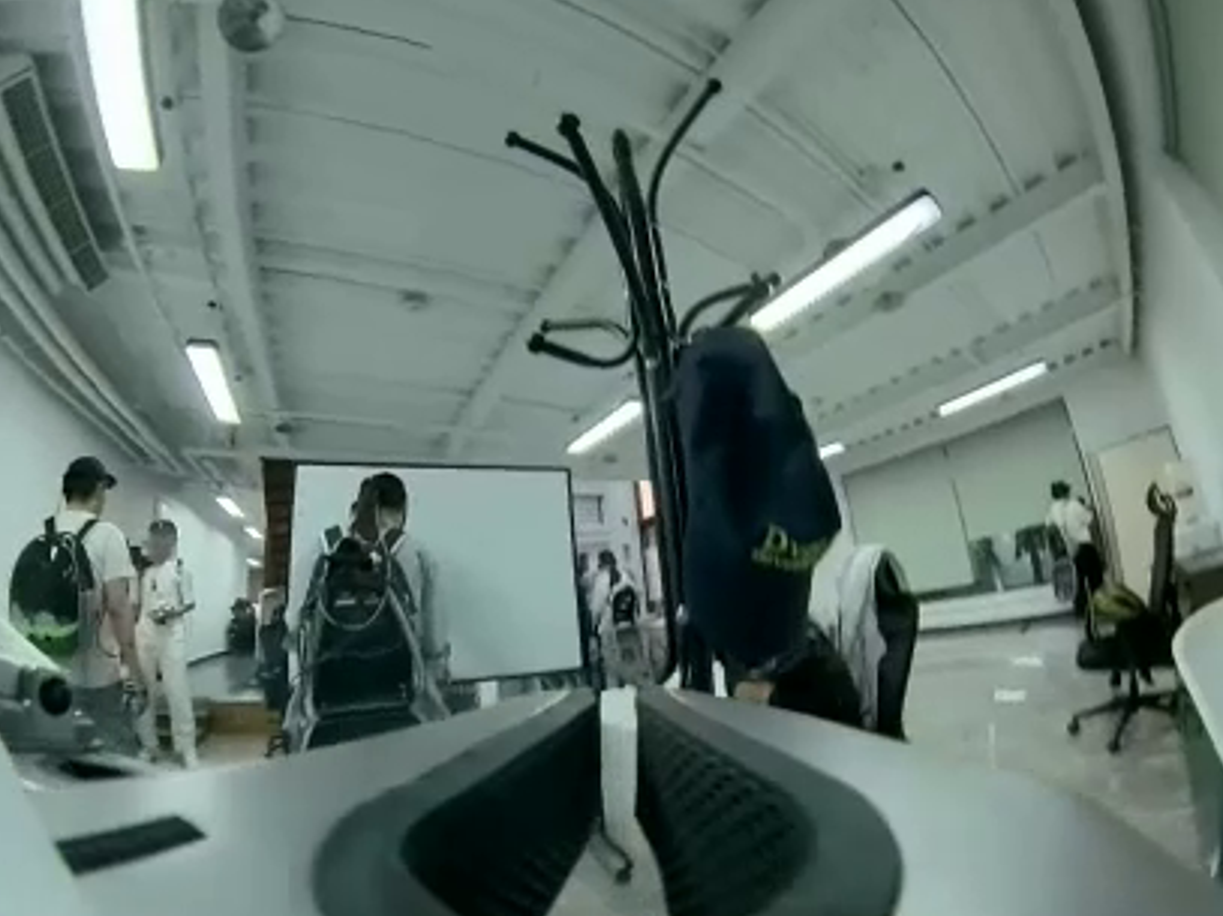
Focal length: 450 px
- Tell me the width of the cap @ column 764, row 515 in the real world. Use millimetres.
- 113 millimetres
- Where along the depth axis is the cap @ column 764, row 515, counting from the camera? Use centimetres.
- 34.2 centimetres
